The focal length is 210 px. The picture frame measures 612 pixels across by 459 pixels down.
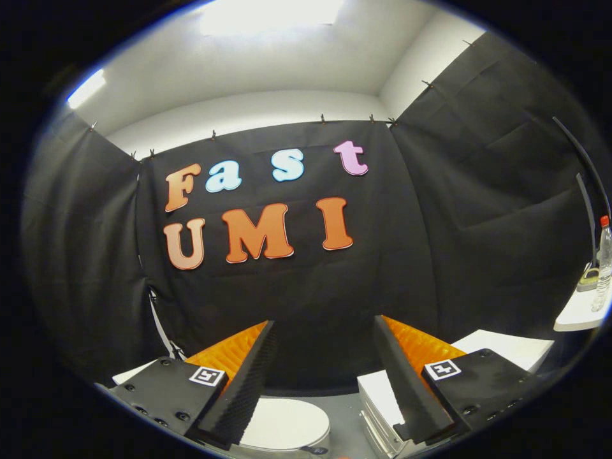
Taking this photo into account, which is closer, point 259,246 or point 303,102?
point 259,246

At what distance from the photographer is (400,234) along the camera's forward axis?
3.852 ft

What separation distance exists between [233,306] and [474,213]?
60.20 inches

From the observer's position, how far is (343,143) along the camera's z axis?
4.299 feet

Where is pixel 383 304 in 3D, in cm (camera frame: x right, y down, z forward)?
(46.4, 52.4, 110.8)

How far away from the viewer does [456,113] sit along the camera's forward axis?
744 millimetres

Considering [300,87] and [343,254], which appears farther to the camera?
[300,87]

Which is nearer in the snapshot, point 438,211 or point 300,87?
point 438,211

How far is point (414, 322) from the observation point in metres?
1.06

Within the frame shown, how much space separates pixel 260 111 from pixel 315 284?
182.6 centimetres

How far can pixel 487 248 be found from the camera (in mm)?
736

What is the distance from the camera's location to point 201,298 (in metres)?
1.15

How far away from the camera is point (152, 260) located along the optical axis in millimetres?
1174

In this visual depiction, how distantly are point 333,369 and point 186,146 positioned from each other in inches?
86.83

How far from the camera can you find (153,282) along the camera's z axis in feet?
3.81

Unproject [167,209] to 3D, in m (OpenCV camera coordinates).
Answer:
(-0.991, -0.168, 1.206)

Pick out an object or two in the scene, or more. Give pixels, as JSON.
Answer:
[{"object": "toilet lid", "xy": [284, 424]}, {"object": "white block", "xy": [509, 347]}, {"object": "white shelf", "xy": [579, 315]}]

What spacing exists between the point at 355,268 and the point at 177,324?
143.7 centimetres
